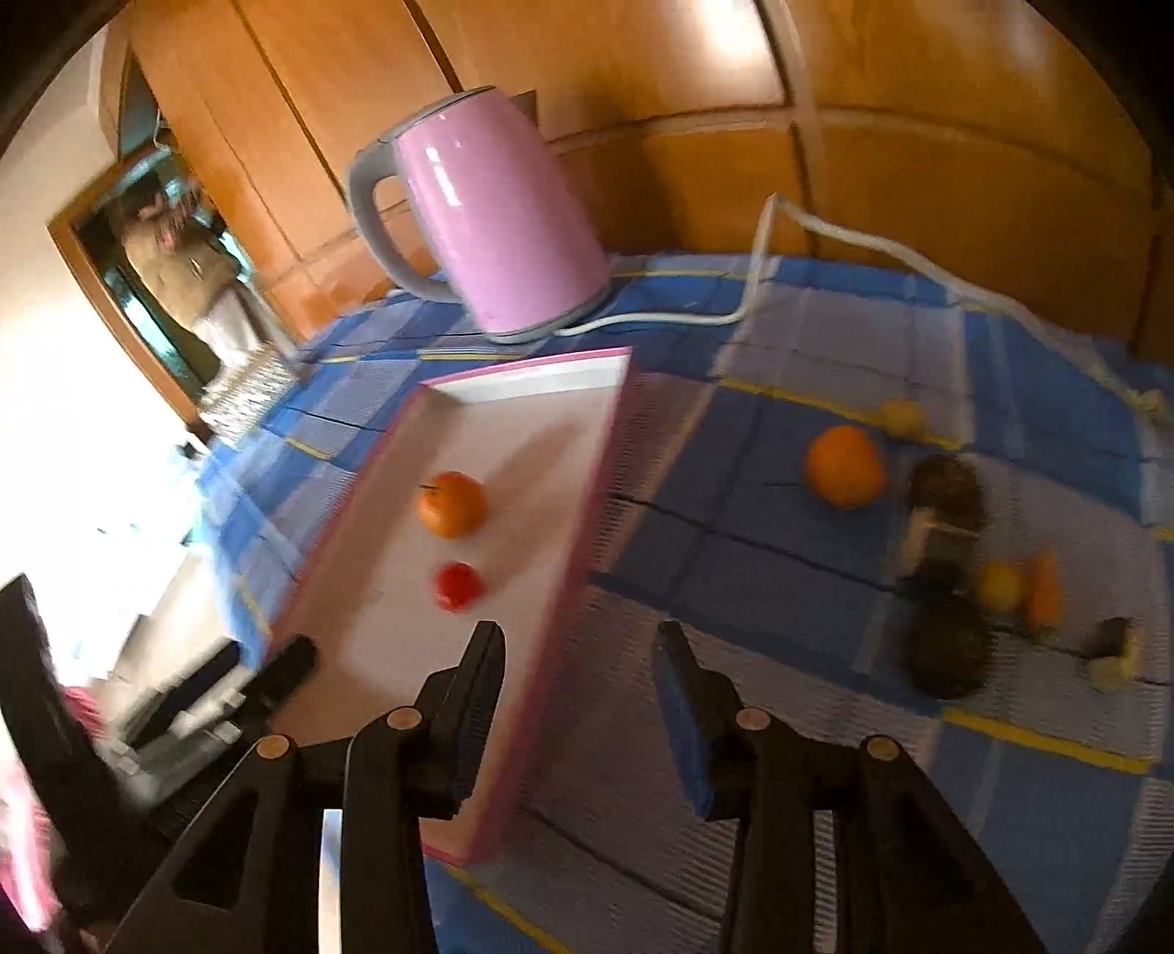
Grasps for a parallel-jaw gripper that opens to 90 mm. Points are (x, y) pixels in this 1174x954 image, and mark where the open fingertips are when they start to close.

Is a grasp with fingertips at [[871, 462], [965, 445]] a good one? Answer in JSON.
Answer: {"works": false, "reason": "misses"}

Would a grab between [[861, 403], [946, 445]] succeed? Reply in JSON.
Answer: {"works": true}

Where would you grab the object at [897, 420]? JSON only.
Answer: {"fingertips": [[859, 421], [942, 431]]}

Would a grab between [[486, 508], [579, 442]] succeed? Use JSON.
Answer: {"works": false, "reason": "finger_hits_object"}

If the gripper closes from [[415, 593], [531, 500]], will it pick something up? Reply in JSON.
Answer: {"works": false, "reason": "slips"}

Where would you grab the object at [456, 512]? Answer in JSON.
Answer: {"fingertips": [[407, 557], [519, 476]]}

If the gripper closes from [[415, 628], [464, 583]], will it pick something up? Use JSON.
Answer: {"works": false, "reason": "finger_hits_object"}

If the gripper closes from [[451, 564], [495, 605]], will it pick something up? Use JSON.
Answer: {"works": true}

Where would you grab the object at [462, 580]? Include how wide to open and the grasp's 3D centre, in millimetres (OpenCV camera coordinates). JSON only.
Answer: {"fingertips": [[440, 619], [488, 569]], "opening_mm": 38, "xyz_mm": [-61, 44, 235]}

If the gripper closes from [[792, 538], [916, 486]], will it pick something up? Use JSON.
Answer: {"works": false, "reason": "slips"}

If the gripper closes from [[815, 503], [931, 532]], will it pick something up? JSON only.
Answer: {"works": false, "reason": "slips"}

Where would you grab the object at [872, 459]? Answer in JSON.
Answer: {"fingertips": [[785, 470], [899, 500]]}

